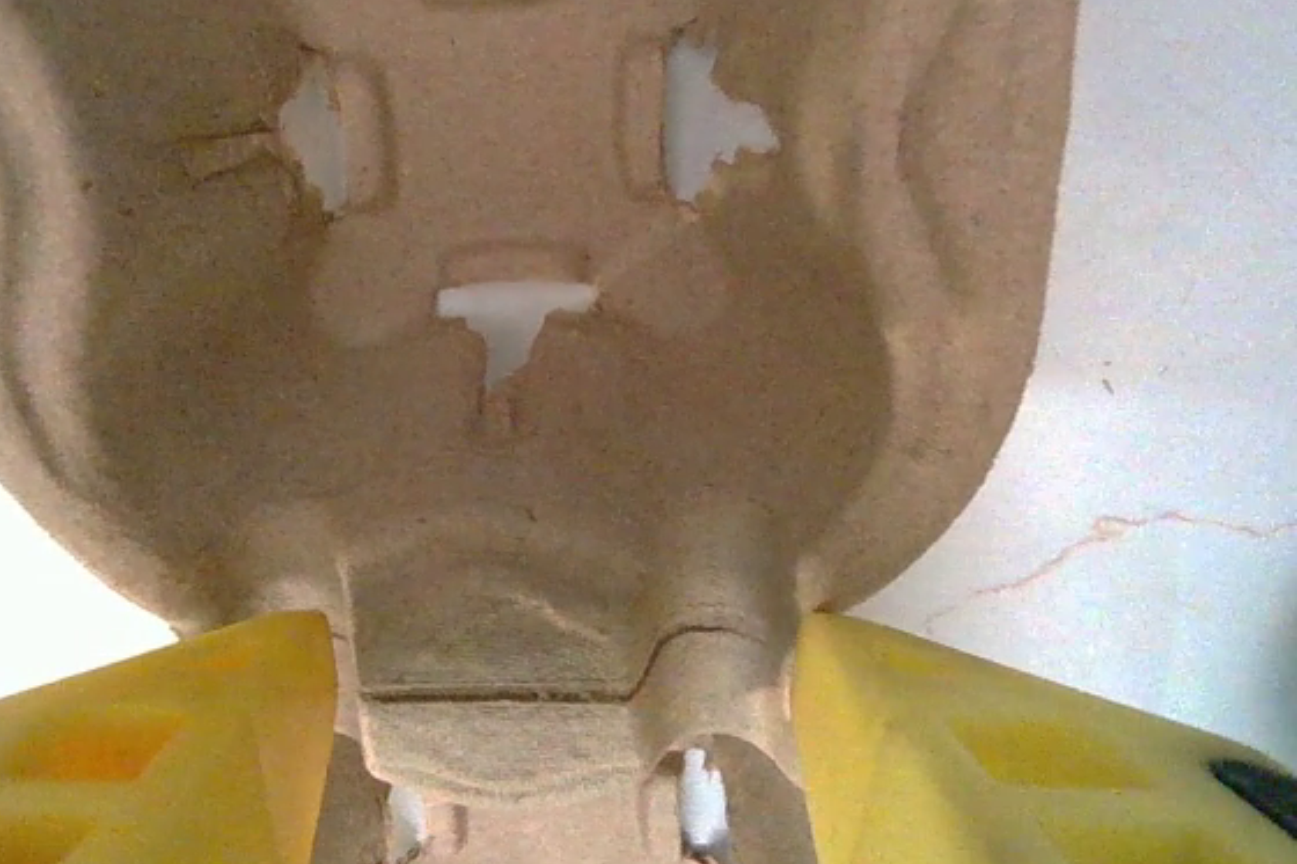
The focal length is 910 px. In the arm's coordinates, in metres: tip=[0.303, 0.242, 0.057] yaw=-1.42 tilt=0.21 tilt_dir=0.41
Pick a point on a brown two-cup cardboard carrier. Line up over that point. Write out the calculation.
Brown two-cup cardboard carrier: pixel (510, 244)
Where the gripper would land: (564, 659)
Offset right in the picture ≈ -0.010 m
Offset up in the picture ≈ 0.037 m
Picture right, in the arm's axes = (cos(yaw), sin(yaw)) = (cos(-1.42), sin(-1.42)) = (0.150, -0.989)
Picture up, in the arm's axes = (-sin(yaw), cos(yaw)) = (0.989, 0.150)
Move = offset right × picture right + offset up × picture up = -0.010 × (0.150, -0.989) + 0.037 × (0.989, 0.150) = (0.035, 0.015) m
New position = tip + move = (0.303, 0.242) + (0.035, 0.015) = (0.338, 0.257) m
Length of the move = √(0.035² + 0.015²) = 0.038 m
Lined up to begin with (within 0.02 m)? 0.038 ≥ 0.02, so no
